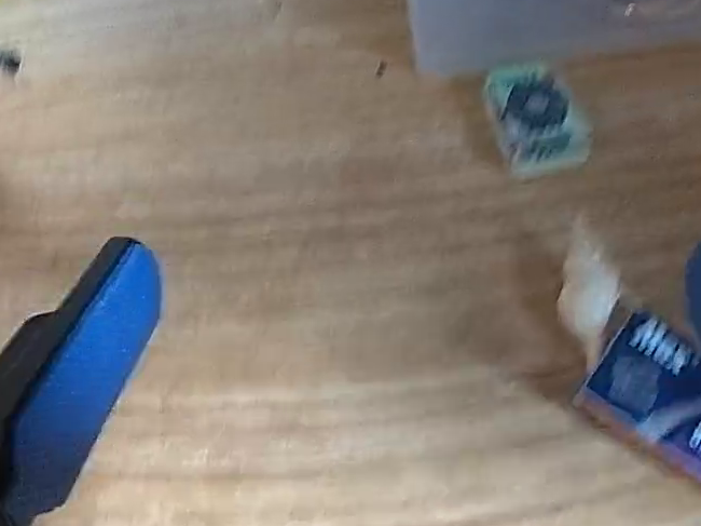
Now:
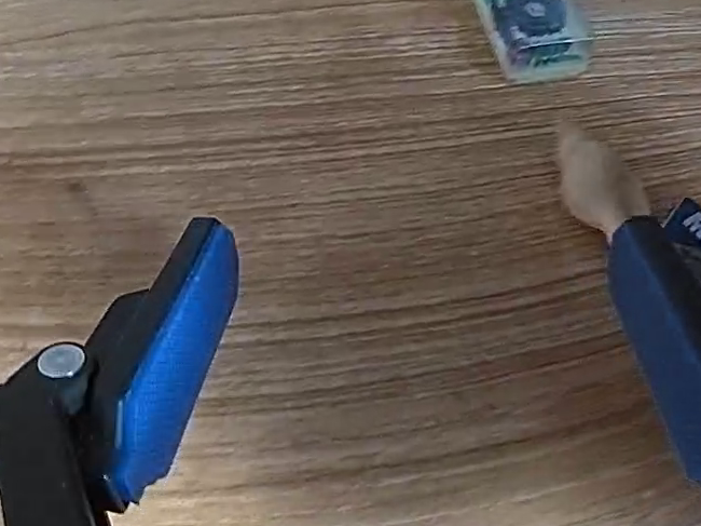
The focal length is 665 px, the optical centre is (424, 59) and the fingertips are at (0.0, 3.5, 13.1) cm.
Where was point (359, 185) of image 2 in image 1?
[365, 281]
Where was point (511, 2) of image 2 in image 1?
[513, 99]
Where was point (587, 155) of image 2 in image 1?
[585, 246]
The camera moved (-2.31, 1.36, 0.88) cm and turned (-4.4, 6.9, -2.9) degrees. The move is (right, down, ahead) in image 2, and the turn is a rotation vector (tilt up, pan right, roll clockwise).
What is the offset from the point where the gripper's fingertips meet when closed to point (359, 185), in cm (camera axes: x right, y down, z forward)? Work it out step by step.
Same point in image 1: (365, 281)
Lens distortion: small
With the camera's turn undone = (365, 281) rotated by (4.4, -6.9, 2.9) degrees = (275, 224)
Shift in x = 275 - 359 = -84 px
Pixels from centre = 275 - 424 = -149 px
Depth = (focal length * move right - pixels from centre * move ahead) / shift = (665 * (-2.31) - (-149) * 0.88) / (-84) = (-1536.15 - (-131.12)) / (-84) = -1405.03 / (-84) = 16.7 cm
Right of the camera = (x - centre x) * depth / focal length = (359 - 424) * 16.7 / 665 = -1.6 cm
Down from the camera = (y - centre y) * depth / focal length = (185 - 59) * 16.7 / 665 = 3.2 cm
From the fingertips = (right, down, depth) - fingertips = (-1.6, 3.2, 16.7) - (0.0, 3.5, 13.1) = (-1.6, -0.3, 3.6) cm
Between the fingers? no
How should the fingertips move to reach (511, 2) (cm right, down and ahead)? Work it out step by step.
Same point in image 1: (513, 99)
Lens distortion: small
With the camera's turn undone = (513, 99) rotated by (4.4, -6.9, 2.9) degrees = (431, 50)
Shift in x = 431 - 511 = -80 px
Pixels from centre = 431 - 424 = 7 px
Depth = (focal length * move right - pixels from centre * move ahead) / shift = (665 * (-2.31) - 7 * 0.88) / (-80) = (-1536.15 - 6.16) / (-80) = -1542.31 / (-80) = 19.3 cm
Right of the camera = (x - centre x) * depth / focal length = (511 - 424) * 19.3 / 665 = 2.5 cm
Down from the camera = (y - centre y) * depth / focal length = (2 - 59) * 19.3 / 665 = -1.7 cm
From the fingertips = (right, down, depth) - fingertips = (2.5, -1.7, 19.3) - (0.0, 3.5, 13.1) = (2.5, -5.2, 6.2) cm
Between the fingers? no
